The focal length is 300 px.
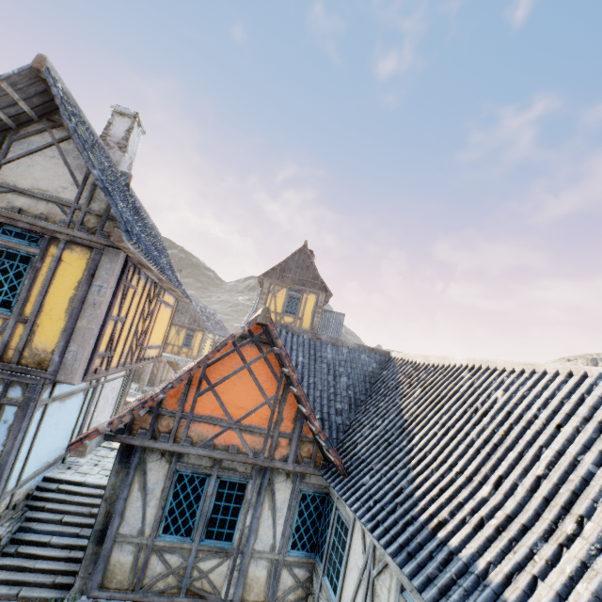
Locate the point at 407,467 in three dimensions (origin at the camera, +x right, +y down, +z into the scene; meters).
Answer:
(1.79, 2.78, 5.05)

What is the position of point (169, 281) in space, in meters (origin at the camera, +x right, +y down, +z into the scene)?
(-4.14, -0.61, 9.50)

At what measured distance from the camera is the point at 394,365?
8977 mm

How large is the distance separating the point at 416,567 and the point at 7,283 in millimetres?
8629

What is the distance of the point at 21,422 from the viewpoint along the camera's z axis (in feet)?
19.3

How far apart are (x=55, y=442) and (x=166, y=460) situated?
3.45 m

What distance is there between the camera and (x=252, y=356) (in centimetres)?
639

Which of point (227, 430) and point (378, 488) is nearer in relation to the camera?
point (378, 488)

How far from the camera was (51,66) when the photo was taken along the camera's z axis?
5.98 meters

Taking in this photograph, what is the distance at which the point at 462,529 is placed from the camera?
3.63m

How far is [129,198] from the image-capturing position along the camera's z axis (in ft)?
31.2

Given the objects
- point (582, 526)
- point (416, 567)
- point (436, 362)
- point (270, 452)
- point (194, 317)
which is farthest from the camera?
point (194, 317)

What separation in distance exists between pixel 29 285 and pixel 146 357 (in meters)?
5.45

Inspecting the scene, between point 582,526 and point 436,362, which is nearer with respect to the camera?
point 582,526

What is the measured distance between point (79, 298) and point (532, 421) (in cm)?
853

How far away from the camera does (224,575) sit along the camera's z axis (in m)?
6.23

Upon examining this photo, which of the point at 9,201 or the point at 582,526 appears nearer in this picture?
the point at 582,526

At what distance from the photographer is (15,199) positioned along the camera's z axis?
21.1ft

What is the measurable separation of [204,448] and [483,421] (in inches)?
200

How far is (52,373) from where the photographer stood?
616cm

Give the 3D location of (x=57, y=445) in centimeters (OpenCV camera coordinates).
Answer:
(-612, 363, 757)

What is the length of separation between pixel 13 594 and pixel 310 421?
20.8 ft

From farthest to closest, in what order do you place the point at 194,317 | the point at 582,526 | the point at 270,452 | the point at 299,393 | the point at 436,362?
the point at 194,317, the point at 436,362, the point at 270,452, the point at 299,393, the point at 582,526
